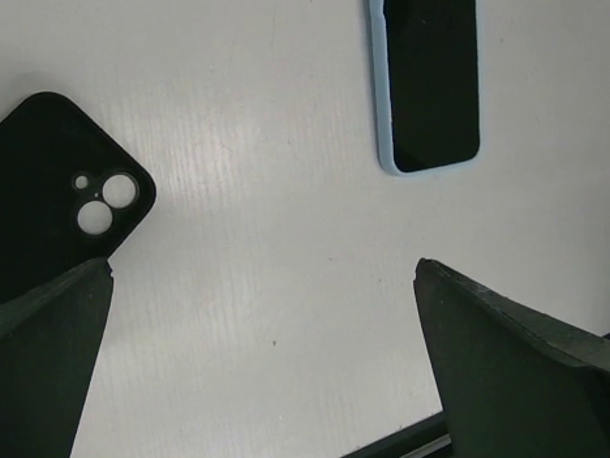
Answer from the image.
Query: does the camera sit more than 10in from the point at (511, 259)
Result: Yep
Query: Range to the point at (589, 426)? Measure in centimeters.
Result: Around 7.3cm.
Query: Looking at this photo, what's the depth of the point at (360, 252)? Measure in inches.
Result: Estimated at 12.9in.
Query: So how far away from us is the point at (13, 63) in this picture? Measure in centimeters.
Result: 21.7cm, roughly.
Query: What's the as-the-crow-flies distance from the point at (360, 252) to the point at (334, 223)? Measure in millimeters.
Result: I get 28mm.
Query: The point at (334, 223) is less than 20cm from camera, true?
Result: Nope
